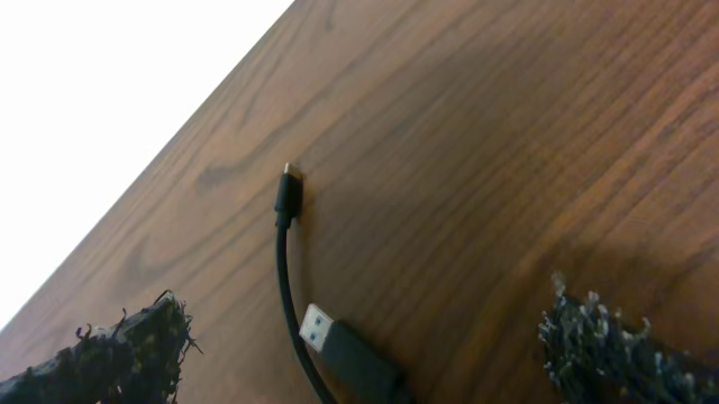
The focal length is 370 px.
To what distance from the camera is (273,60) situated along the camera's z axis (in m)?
0.237

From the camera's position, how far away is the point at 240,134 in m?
0.221

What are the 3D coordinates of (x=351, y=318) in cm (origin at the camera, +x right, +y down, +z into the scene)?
(-0.2, 4.3, 13.3)

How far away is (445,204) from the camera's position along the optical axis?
13.2 centimetres

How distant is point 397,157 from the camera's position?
15.3 cm

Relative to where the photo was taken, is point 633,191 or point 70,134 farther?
point 70,134

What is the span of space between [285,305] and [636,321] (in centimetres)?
11.4

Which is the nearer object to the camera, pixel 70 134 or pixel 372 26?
pixel 372 26

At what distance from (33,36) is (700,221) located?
11.80 inches

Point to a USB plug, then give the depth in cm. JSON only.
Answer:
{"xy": [351, 350], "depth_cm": 12.5}

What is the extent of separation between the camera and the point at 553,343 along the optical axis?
0.086 m

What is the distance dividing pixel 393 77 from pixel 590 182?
9.8cm

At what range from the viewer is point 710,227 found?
92 mm

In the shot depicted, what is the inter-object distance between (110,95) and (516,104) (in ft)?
0.783

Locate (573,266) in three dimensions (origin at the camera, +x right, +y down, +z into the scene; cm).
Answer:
(6.2, 1.9, 10.4)

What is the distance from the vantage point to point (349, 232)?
14.9 cm

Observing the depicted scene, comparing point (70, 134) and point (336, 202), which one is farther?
point (70, 134)

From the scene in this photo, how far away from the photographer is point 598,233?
0.340 feet
